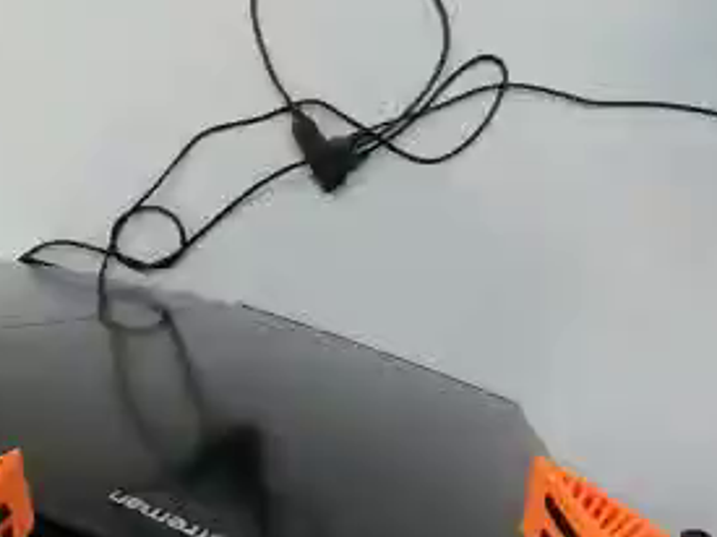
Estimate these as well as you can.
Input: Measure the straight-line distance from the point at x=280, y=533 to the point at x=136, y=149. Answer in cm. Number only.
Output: 93
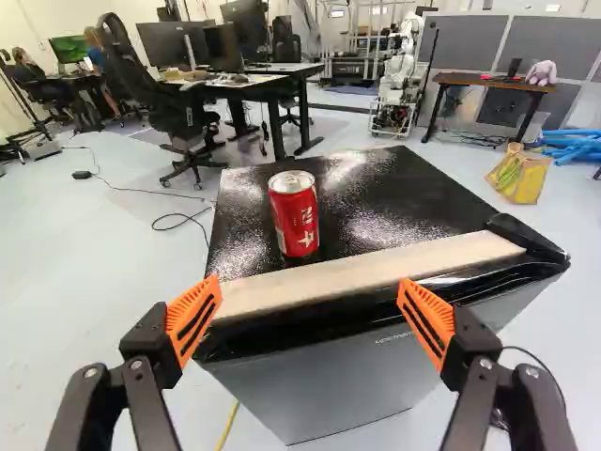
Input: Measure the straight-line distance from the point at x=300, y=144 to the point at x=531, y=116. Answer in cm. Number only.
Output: 244
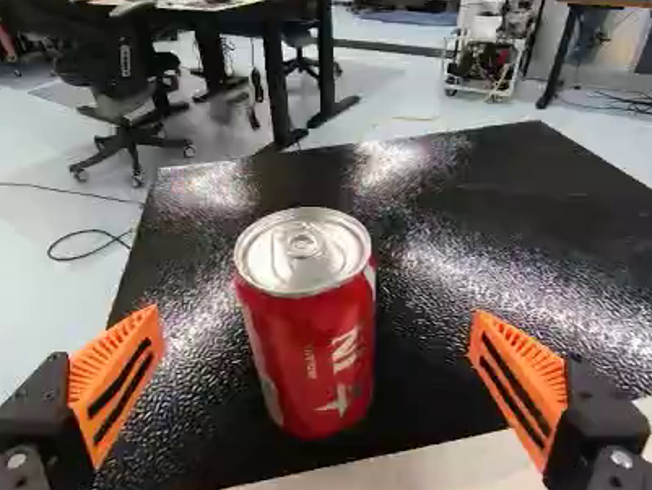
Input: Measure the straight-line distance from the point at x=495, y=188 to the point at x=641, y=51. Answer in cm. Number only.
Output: 323
